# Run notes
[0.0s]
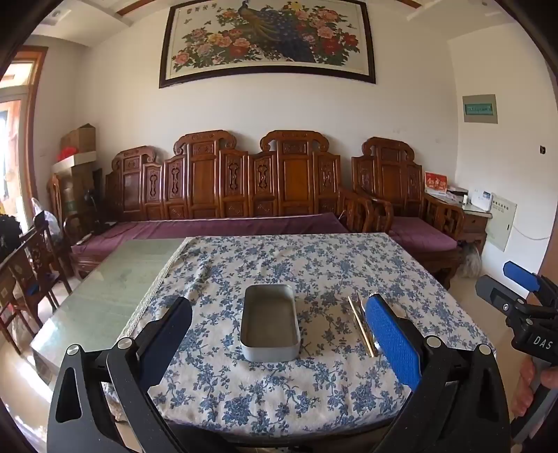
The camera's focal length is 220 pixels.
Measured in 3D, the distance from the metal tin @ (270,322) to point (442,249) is 4.0 ft.
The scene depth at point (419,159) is 5.2 ft.
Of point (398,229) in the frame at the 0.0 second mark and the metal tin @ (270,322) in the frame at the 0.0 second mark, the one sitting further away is point (398,229) in the frame at the 0.0 second mark.
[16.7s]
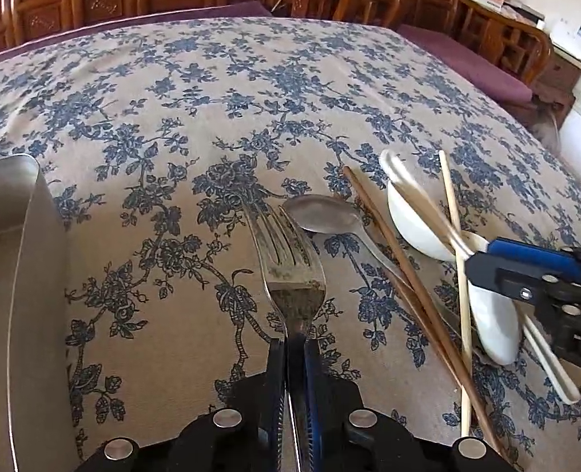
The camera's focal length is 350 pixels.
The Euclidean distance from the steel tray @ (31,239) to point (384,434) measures 0.5 ft.
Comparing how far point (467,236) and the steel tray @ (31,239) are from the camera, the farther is point (467,236).
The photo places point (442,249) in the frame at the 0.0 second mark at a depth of 3.6 ft.
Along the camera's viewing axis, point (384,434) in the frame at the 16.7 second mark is 0.2 ft out.
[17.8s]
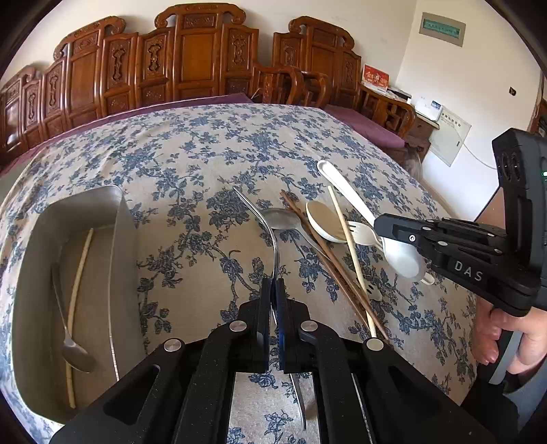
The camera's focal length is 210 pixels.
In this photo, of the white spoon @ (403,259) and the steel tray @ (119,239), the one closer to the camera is the steel tray.
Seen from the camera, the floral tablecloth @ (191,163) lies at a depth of 0.9 ft.
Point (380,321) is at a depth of 0.5 ft.
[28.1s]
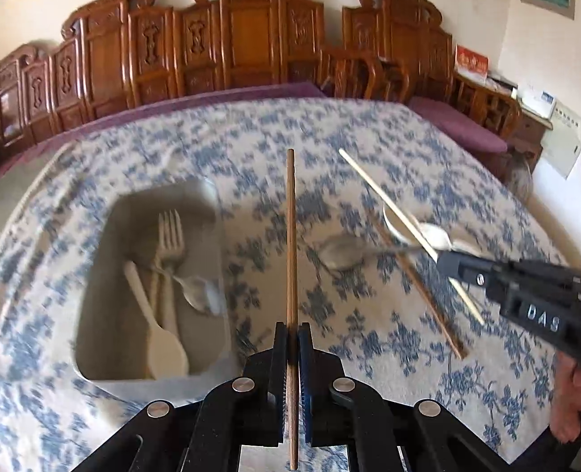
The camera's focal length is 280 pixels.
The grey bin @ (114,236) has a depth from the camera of 0.8 ft.
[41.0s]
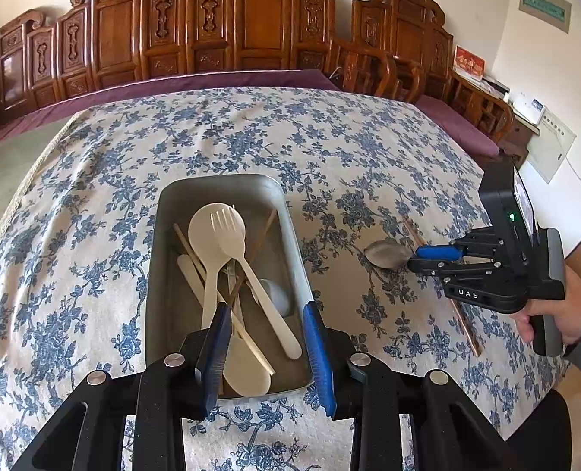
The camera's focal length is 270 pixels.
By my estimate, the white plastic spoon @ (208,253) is 0.8 ft from the camera.
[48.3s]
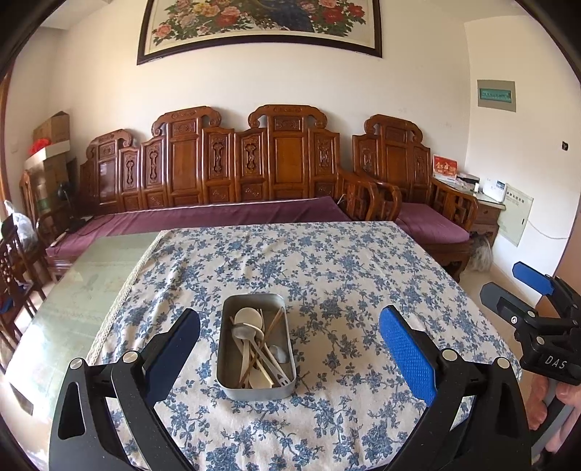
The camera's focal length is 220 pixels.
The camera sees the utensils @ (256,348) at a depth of 1.2 ft.
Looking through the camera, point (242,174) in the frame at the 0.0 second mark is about 5.1 ft away.
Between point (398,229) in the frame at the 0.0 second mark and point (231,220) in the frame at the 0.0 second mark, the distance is 3.9 ft.
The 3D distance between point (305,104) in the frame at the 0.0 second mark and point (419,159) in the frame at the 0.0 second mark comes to 3.8 ft.
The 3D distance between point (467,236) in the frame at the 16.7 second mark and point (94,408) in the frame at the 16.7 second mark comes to 0.7 ft.
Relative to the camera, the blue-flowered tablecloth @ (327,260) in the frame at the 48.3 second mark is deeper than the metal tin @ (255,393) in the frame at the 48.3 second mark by 1.2 ft.
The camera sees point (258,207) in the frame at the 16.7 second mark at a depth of 0.7 ft.
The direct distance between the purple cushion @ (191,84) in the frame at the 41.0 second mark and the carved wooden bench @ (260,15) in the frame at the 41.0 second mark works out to 1.6 ft.
